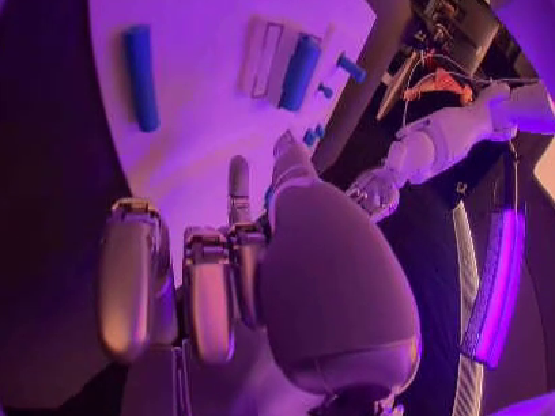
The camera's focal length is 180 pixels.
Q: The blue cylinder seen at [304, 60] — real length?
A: 6.1 centimeters
